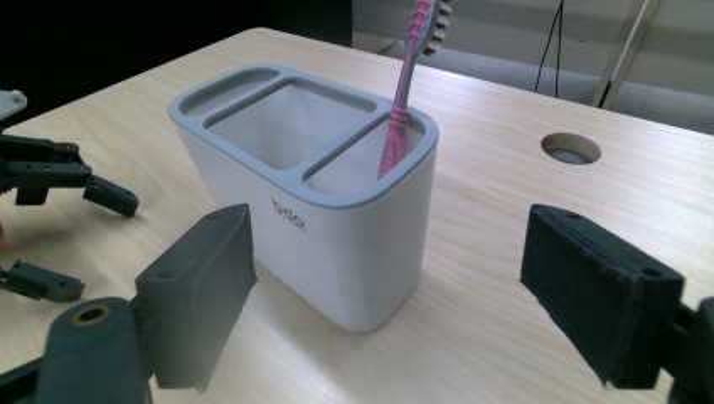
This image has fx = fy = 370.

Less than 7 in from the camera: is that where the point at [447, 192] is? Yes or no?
no
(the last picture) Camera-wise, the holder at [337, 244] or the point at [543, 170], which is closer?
The holder at [337, 244] is the nearer one.
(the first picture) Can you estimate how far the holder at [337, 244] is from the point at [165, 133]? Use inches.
Estimated: 13.4 in.
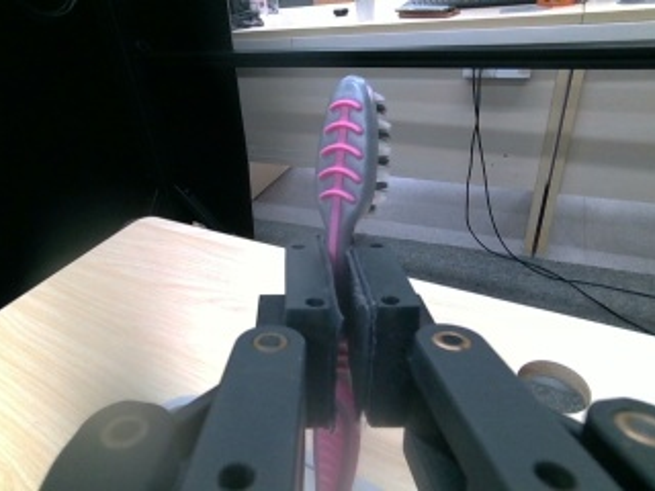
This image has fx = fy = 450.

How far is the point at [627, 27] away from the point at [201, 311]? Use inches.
Just about 49.8 in.
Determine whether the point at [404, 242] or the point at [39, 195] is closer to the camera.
The point at [39, 195].
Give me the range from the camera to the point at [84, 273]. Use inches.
21.3 in or so.
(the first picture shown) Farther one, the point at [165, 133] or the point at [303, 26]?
The point at [303, 26], I'd say.
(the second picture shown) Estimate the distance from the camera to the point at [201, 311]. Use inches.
Estimated at 18.2 in.
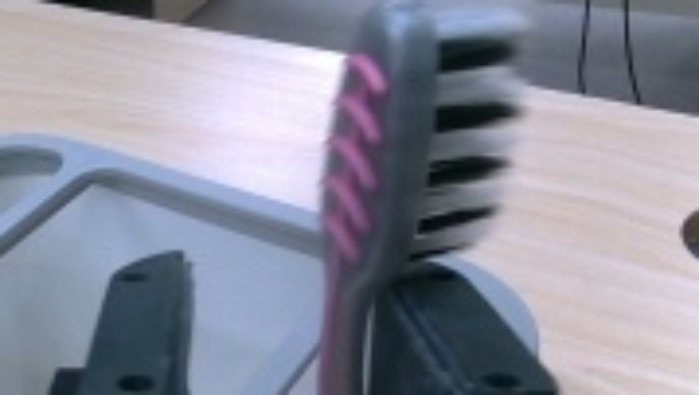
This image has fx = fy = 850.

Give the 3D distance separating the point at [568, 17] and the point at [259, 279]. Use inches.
Looks like 59.8 in.
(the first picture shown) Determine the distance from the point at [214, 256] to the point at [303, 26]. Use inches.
Straight line: 59.2 in.
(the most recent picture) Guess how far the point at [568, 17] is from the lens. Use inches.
Close to 63.8 in.
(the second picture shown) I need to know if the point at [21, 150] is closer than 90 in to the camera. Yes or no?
yes
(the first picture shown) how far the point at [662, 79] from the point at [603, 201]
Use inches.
They're about 52.0 in apart.
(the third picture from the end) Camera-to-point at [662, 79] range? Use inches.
Roughly 48.1 in from the viewpoint.
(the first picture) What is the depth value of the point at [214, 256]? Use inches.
That's 2.9 in.
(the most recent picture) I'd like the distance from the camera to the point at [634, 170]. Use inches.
That's 15.5 in.
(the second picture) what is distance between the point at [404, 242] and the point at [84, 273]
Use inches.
approx 54.3 in
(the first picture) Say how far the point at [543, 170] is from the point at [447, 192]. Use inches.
About 3.5 in apart.
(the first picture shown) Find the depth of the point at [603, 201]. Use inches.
Roughly 11.2 in.
